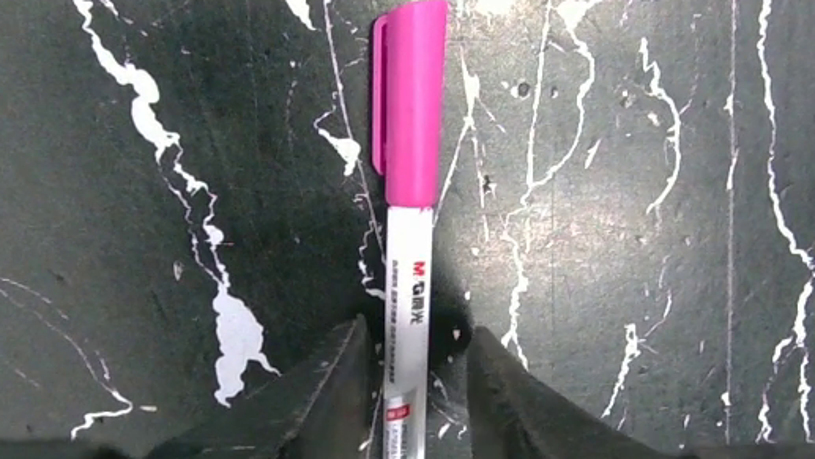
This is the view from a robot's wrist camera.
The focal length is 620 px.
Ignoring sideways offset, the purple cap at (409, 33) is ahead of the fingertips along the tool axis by 2.9 cm.
